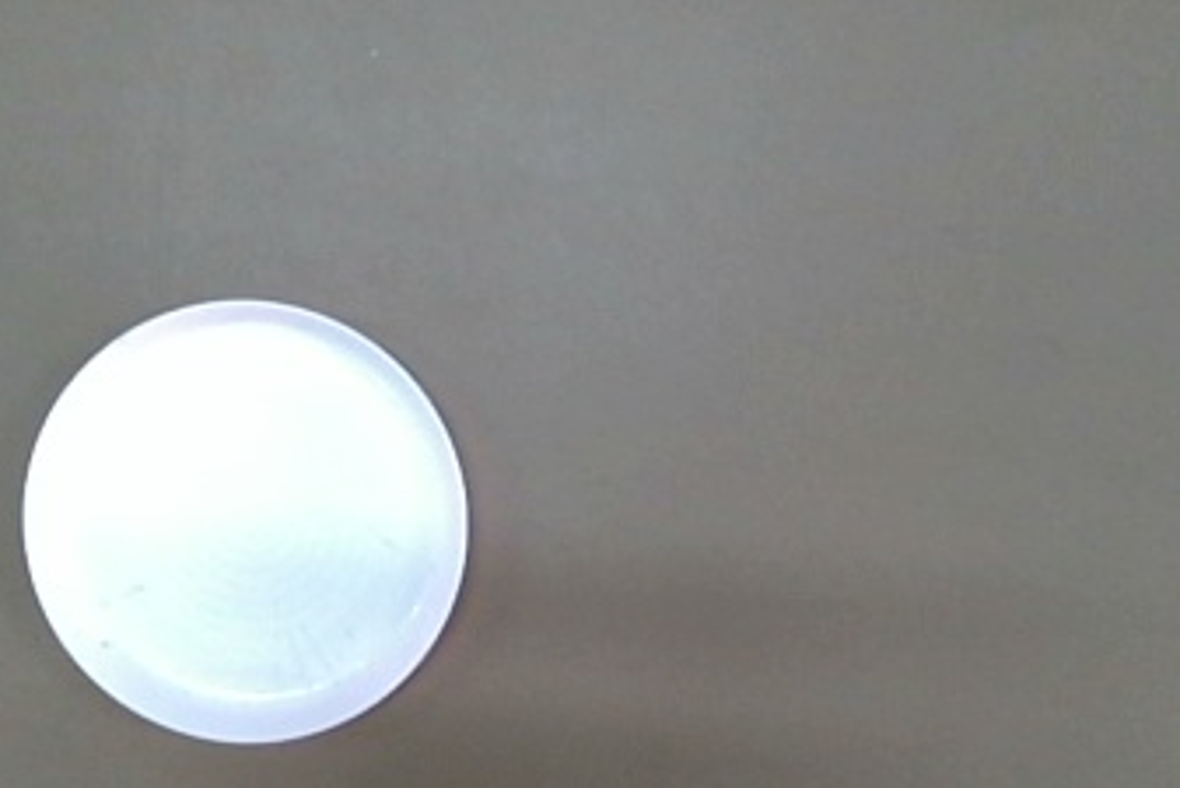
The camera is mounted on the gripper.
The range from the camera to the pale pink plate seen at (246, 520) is 0.57 meters.
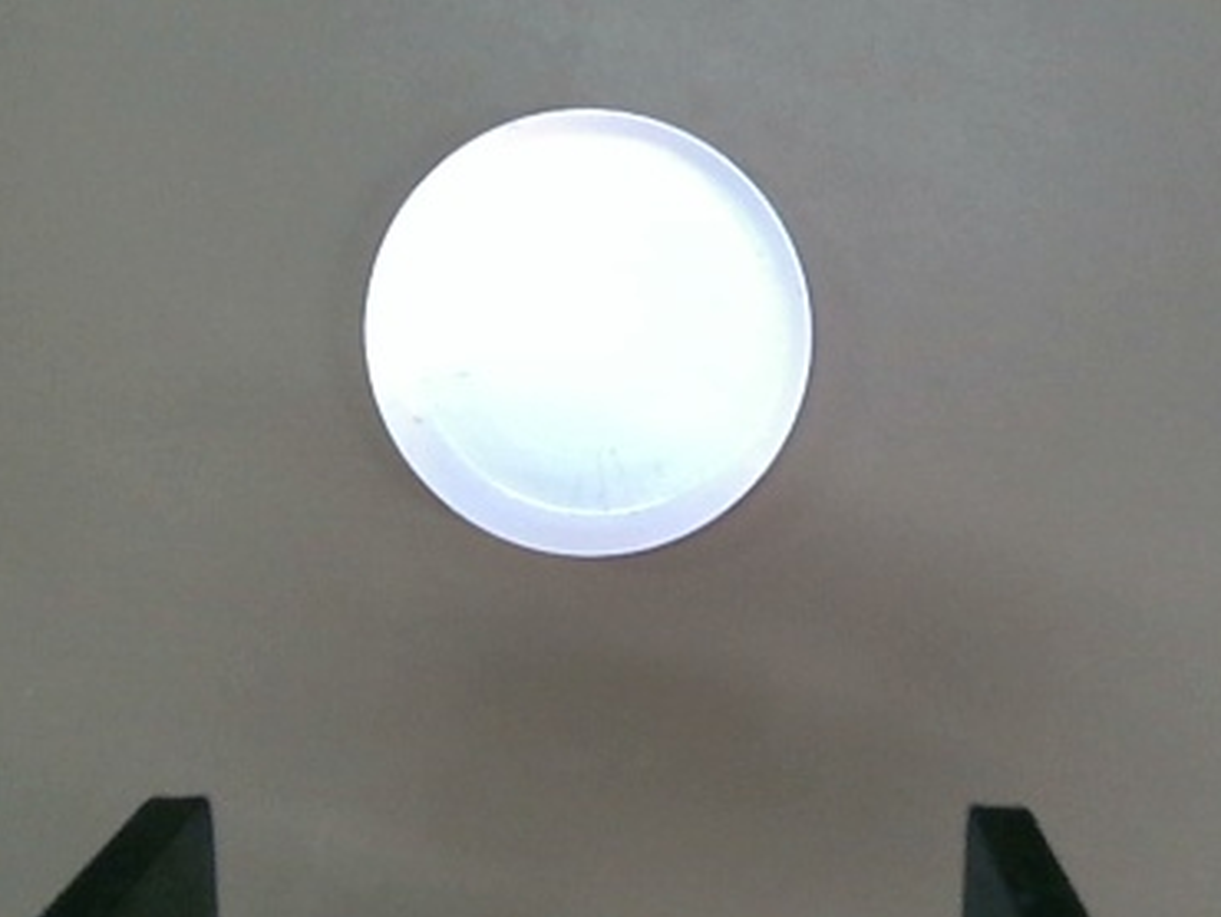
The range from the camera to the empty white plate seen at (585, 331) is 0.54 meters.
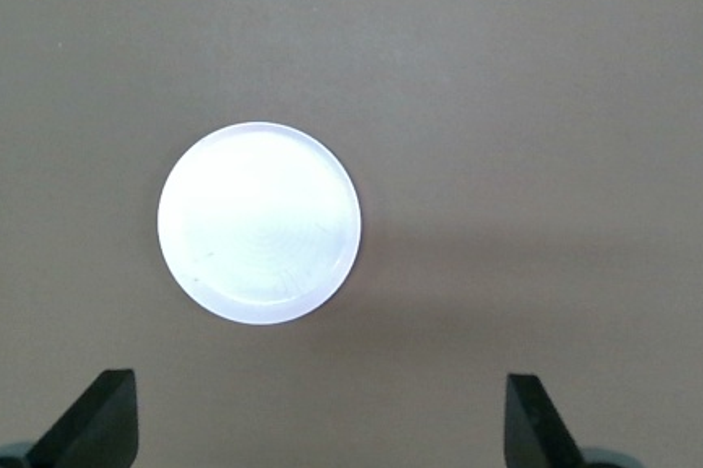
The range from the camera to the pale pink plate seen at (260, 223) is 0.58 meters.
